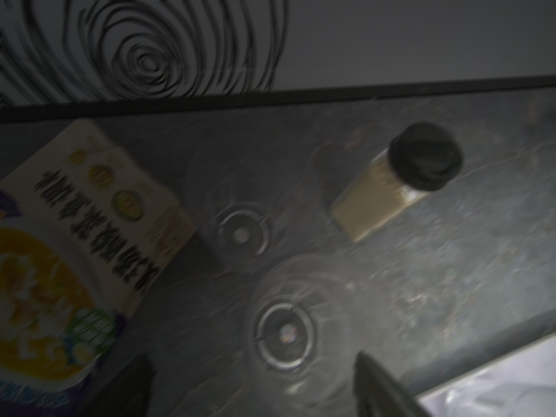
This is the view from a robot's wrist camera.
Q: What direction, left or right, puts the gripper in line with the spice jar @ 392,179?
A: Right.
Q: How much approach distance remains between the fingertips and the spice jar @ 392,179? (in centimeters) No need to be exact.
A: About 10 centimeters.
